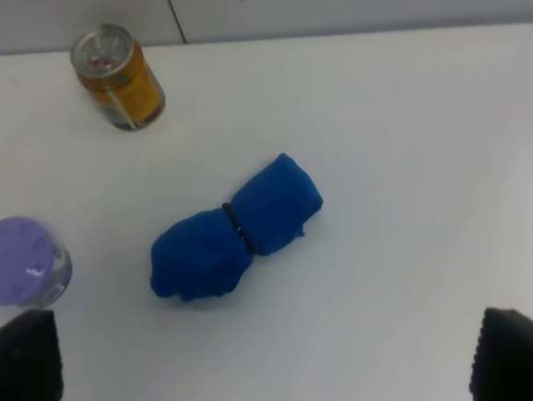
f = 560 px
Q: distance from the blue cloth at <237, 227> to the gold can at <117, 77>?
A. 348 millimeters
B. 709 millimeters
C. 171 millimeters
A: C.
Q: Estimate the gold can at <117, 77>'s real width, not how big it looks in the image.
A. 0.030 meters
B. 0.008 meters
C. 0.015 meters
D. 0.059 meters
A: D.
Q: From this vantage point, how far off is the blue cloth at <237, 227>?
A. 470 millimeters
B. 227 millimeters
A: A.
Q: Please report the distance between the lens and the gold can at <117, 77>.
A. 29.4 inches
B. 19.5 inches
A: B.
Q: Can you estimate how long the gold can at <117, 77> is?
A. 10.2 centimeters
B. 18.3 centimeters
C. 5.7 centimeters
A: A.
